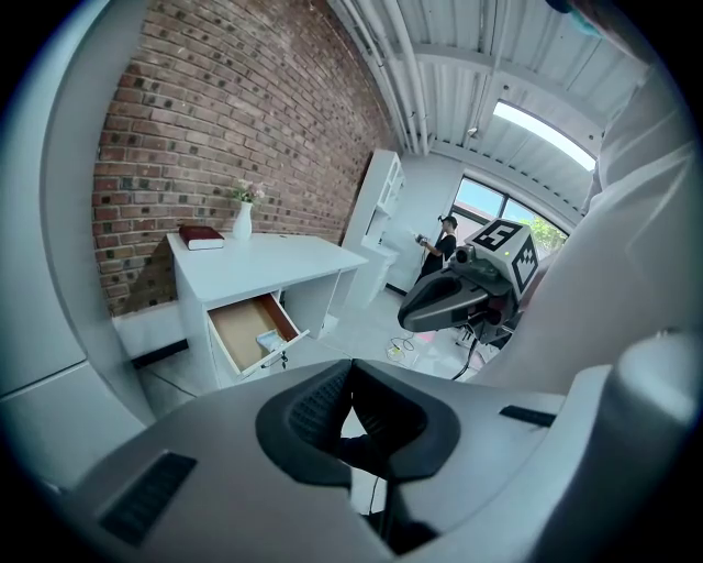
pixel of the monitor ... No monitor visible
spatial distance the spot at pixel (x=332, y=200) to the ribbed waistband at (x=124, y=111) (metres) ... Not visible
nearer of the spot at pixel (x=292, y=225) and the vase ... vase
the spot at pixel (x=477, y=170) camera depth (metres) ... 2.38
